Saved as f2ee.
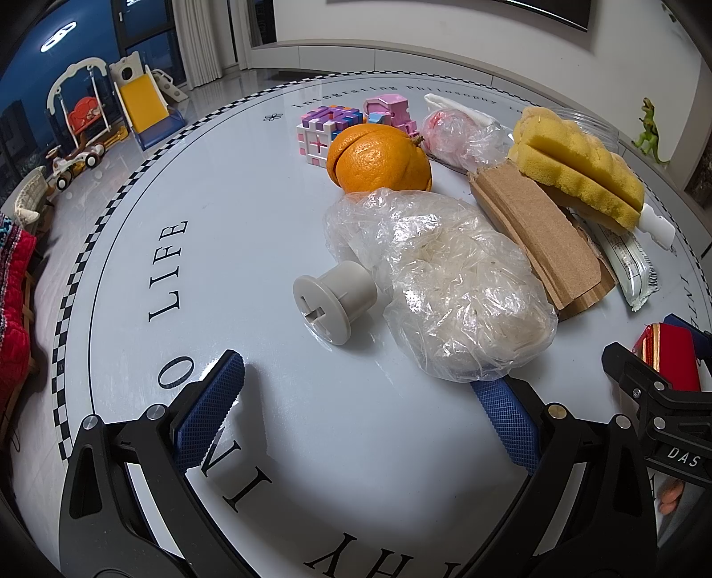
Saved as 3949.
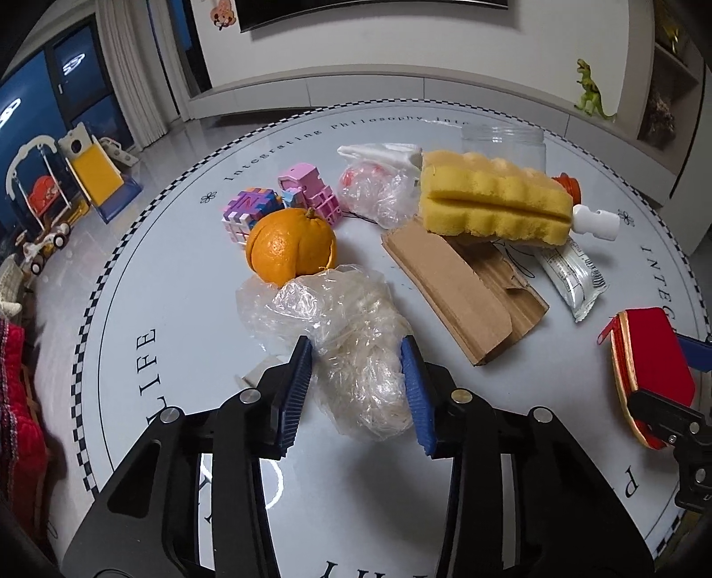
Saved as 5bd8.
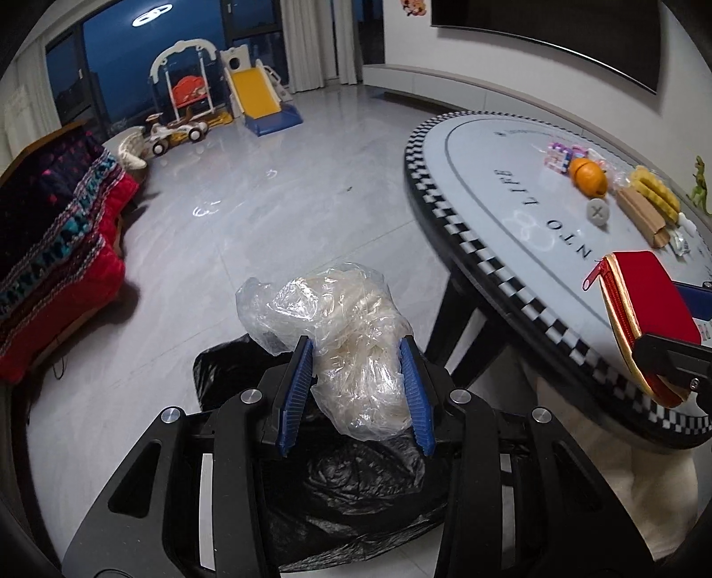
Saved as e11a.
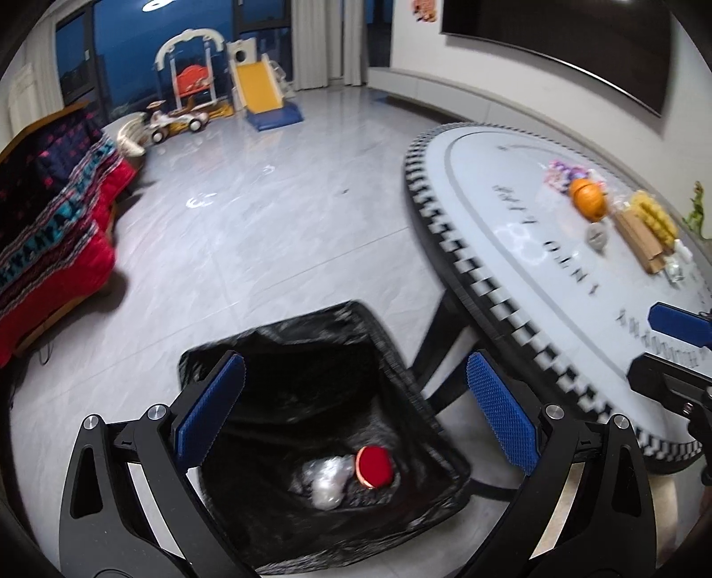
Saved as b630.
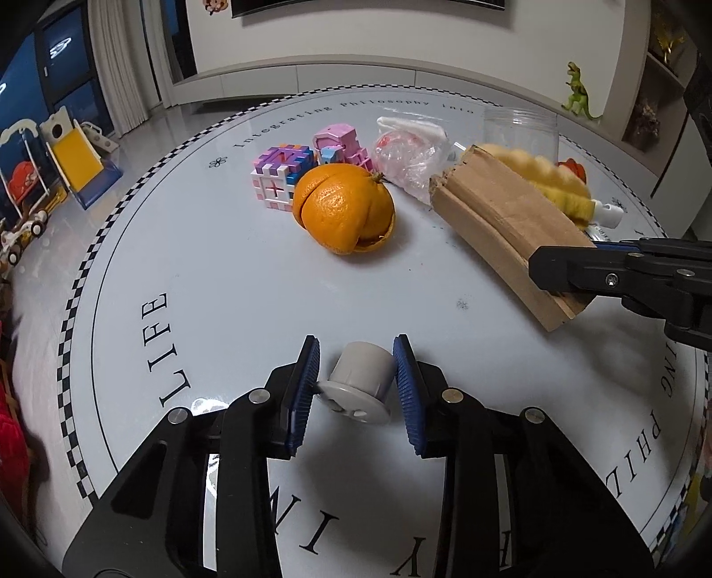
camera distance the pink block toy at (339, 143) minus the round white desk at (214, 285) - 27 millimeters
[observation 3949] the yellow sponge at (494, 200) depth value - 140 millimeters
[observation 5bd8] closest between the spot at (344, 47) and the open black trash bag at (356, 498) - the open black trash bag at (356, 498)
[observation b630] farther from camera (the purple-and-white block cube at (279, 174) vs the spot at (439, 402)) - the purple-and-white block cube at (279, 174)
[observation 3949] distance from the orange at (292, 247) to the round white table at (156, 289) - 159 millimeters
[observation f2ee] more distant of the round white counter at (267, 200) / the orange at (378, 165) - the round white counter
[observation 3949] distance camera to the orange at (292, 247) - 161 millimeters
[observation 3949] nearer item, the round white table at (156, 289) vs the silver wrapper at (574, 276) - the silver wrapper
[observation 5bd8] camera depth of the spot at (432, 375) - 87 millimeters
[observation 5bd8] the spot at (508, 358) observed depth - 557 millimeters
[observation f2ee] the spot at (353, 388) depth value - 107 millimeters
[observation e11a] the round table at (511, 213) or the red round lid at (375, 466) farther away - the red round lid
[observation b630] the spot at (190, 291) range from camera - 159 millimeters
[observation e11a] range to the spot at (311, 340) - 381 millimeters
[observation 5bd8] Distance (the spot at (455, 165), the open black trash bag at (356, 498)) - 514 millimeters
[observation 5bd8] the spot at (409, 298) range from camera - 703 millimeters
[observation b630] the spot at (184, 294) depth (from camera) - 158 millimeters
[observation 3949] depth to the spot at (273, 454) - 64 millimeters
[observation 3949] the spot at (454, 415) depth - 71 millimeters
